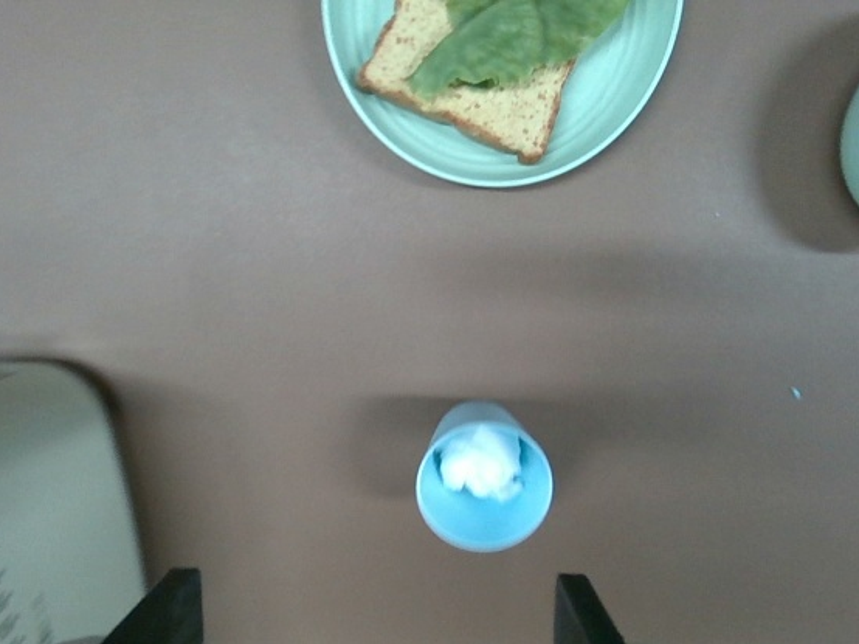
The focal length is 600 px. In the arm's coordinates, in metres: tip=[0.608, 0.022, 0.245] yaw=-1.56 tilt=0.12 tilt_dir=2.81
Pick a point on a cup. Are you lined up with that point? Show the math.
Cup: pixel (472, 523)
Going straight down, the gripper lands at: (417, 394)
Offset right in the picture ≈ 0.034 m
Offset up in the picture ≈ -0.070 m
Picture right, in the arm's axes = (cos(yaw), sin(yaw)) = (cos(-1.56), sin(-1.56)) = (0.011, -1.000)
Picture up, in the arm's axes = (-sin(yaw), cos(yaw)) = (1.000, 0.011)
Move = offset right × picture right + offset up × picture up = 0.034 × (0.011, -1.000) + (-0.070) × (1.000, 0.011) = (-0.070, -0.035) m
Target = tip + move = (0.608, 0.022) + (-0.070, -0.035) = (0.538, -0.013) m
Length of the move = √((-0.070)² + (-0.035)²) = 0.078 m
Lined up (within 0.02 m)? 0.078 ≥ 0.02, so no
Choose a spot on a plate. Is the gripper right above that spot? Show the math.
Plate: pixel (610, 86)
Going straight down, the gripper lands at: (417, 394)
Offset right in the picture ≈ 0.118 m
Offset up in the picture ≈ 0.190 m
Picture right, in the arm's axes = (cos(yaw), sin(yaw)) = (cos(-1.56), sin(-1.56)) = (0.011, -1.000)
Picture up, in the arm's axes = (-sin(yaw), cos(yaw)) = (1.000, 0.011)
Move = offset right × picture right + offset up × picture up = 0.118 × (0.011, -1.000) + 0.190 × (1.000, 0.011) = (0.191, -0.116) m
Target = tip + move = (0.608, 0.022) + (0.191, -0.116) = (0.799, -0.094) m
Length of the move = √(0.191² + (-0.116)²) = 0.223 m
Lined up (within 0.02 m)? 0.223 ≥ 0.02, so no
